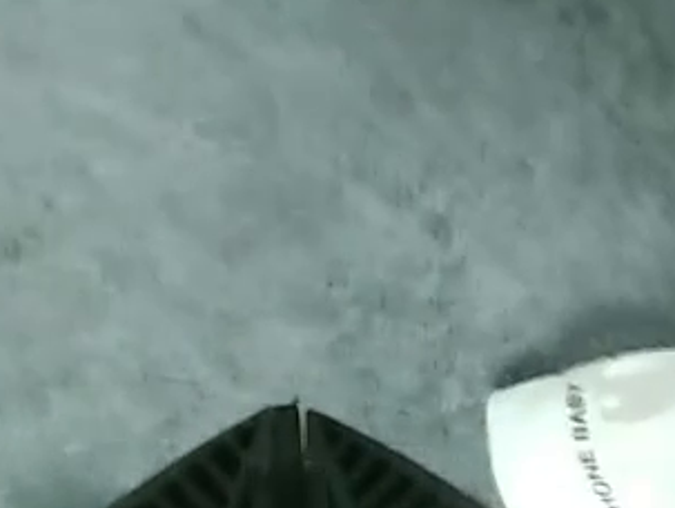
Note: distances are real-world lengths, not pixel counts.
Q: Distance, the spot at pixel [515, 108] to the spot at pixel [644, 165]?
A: approx 30 millimeters
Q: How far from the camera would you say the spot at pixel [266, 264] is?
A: Estimated at 240 millimeters.
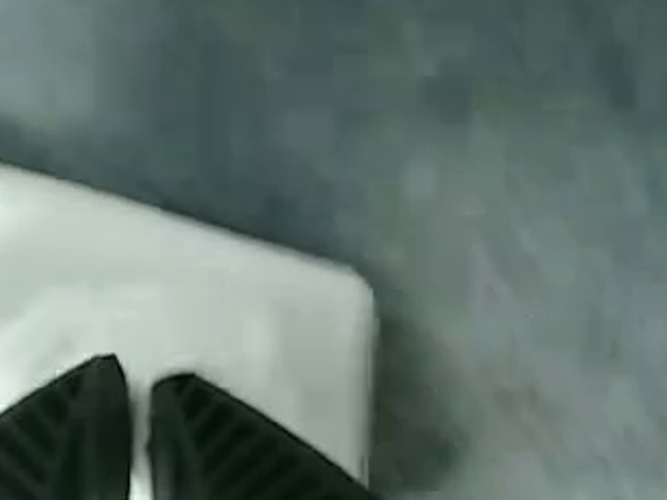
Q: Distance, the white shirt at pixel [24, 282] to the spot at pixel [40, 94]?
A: approx 35 millimeters
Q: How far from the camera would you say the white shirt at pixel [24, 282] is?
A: Estimated at 164 millimeters.
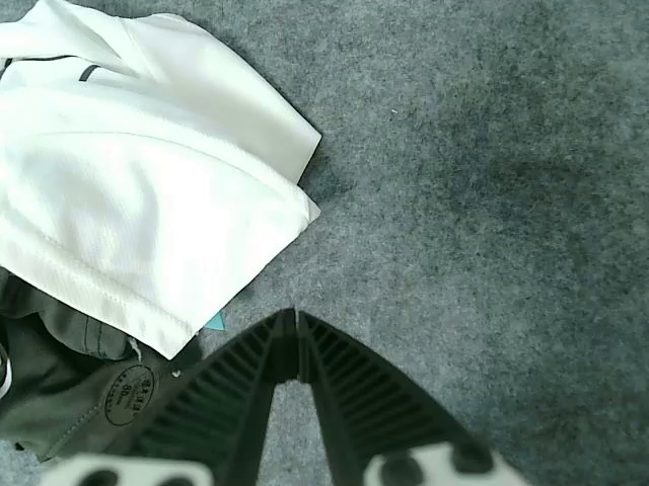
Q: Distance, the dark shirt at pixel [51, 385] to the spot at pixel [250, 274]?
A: approx 111 millimeters
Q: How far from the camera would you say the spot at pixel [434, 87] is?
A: Estimated at 246 millimeters.
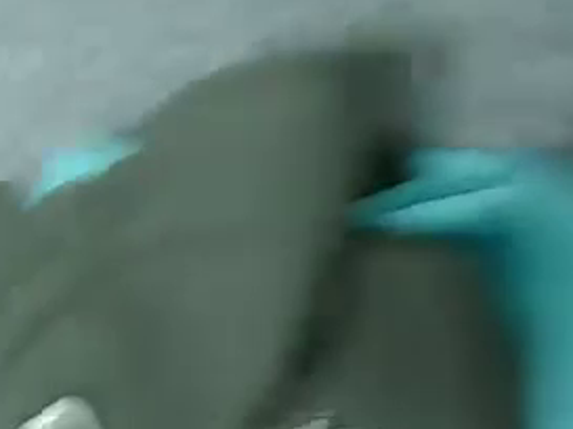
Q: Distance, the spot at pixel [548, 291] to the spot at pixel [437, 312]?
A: approx 30 millimeters
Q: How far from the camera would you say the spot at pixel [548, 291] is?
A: Estimated at 222 millimeters.
